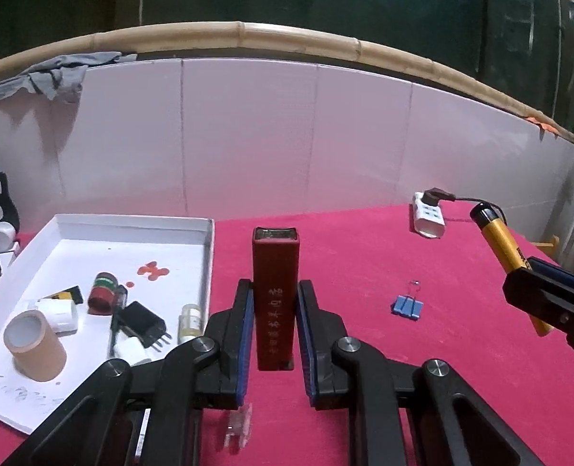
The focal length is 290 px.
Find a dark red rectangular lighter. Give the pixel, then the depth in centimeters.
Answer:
[275, 294], 11.2 centimeters

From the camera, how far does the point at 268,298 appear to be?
113 mm

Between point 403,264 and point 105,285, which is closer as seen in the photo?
point 105,285

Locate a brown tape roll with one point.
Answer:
(34,351)

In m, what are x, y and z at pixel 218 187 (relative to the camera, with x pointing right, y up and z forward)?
(-0.103, 0.069, 0.430)

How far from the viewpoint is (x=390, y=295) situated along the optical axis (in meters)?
0.34

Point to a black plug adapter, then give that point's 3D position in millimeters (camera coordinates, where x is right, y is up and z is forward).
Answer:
(140, 320), at (-137, -85, 244)

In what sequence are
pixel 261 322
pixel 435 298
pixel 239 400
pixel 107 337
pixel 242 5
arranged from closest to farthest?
pixel 239 400, pixel 261 322, pixel 107 337, pixel 435 298, pixel 242 5

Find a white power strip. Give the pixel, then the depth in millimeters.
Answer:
[428,219], 460 millimeters

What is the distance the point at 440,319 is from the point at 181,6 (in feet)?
2.23

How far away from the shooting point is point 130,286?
1.002 feet

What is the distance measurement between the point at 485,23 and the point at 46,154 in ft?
3.44

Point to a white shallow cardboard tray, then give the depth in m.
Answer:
(199, 224), 0.382 m

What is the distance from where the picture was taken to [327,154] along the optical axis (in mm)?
464

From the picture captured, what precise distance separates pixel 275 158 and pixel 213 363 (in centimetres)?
39.3

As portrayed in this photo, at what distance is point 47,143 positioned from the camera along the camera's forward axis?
11.79 inches

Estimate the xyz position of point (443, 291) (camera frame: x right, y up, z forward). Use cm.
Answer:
(20.9, -8.0, 34.8)

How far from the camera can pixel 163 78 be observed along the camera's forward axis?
1.063ft

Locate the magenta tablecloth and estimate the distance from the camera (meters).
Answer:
(439,349), 0.269 meters

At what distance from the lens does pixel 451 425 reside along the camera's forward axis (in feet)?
0.16

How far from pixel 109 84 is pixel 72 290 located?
0.875 ft

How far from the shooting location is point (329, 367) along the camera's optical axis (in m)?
0.07

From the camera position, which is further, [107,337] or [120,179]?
[120,179]
